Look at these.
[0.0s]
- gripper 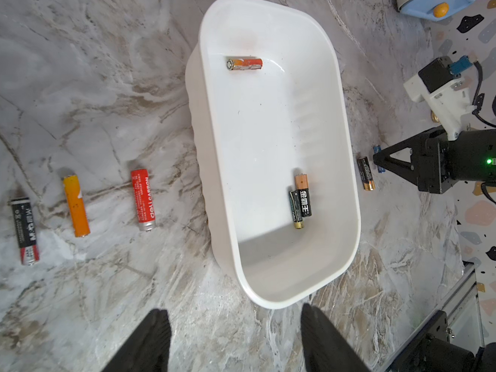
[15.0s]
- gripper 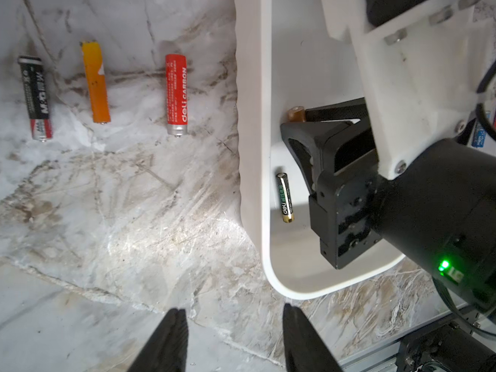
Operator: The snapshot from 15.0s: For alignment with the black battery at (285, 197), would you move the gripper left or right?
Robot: right
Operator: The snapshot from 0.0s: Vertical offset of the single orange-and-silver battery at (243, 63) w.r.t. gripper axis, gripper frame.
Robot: up: 2.7 inches
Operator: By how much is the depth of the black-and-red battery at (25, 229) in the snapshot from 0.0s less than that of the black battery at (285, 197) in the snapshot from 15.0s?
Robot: 2.0 inches
